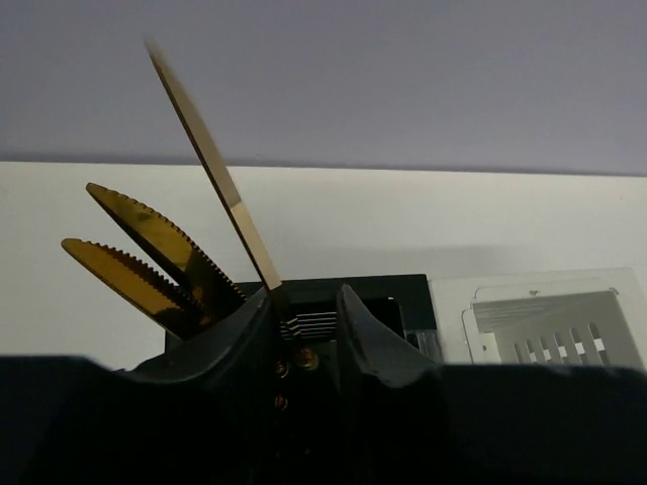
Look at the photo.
Input: What distance is the spot at pixel (519, 120) from the camera at? [centimetres]
Output: ~30.4 centimetres
Input: At what distance from the camera does the spot at pixel (364, 119) appear? [centimetres]
Output: ~28.8 centimetres
Input: Tell me how far into the scene the spot at pixel (544, 359) sits, measured from the camera. [centimetres]
Output: ~22.6 centimetres
Input: Of the spot at pixel (103, 59) and the spot at pixel (538, 164), which one is farther from the camera?
Output: The spot at pixel (538, 164)
Input: Order the spot at pixel (520, 260) and the spot at pixel (404, 369) by distance to the camera: which is closest?
Output: The spot at pixel (404, 369)
